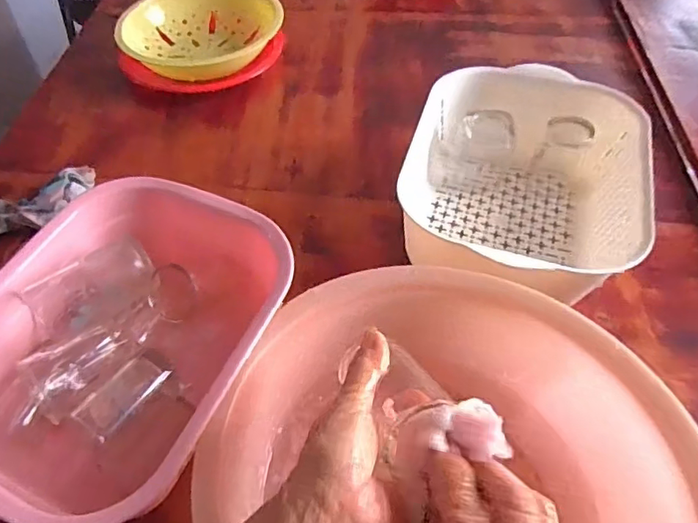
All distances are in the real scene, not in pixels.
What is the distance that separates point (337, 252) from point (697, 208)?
41.5cm

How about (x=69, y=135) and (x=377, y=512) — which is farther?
(x=69, y=135)

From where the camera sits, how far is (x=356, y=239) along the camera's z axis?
618mm

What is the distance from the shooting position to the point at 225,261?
0.509 metres

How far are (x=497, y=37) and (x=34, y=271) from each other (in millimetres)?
789

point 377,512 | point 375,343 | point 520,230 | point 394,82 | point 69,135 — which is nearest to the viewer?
point 377,512

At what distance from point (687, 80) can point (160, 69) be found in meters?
0.740

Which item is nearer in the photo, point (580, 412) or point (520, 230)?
point (580, 412)

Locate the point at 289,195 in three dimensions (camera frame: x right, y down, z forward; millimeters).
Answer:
(-78, -82, 662)

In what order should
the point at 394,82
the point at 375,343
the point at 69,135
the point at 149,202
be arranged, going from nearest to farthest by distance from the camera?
the point at 375,343 < the point at 149,202 < the point at 69,135 < the point at 394,82

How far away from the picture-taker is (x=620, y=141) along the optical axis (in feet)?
2.083

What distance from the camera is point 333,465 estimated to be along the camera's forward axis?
0.896 ft

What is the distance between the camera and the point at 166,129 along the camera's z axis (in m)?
0.725

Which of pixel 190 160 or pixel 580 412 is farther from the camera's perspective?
pixel 190 160

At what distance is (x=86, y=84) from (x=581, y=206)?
769mm

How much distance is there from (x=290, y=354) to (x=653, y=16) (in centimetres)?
87.6

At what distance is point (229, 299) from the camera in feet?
1.625

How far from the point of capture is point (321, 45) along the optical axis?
874mm

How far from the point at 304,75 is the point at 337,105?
92mm

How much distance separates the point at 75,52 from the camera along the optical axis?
2.849 ft

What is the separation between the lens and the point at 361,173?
684 millimetres

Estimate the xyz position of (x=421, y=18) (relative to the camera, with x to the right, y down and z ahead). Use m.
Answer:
(0.119, -0.420, 0.951)

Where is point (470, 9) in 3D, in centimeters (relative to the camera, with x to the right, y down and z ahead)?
(20.4, -44.1, 97.8)
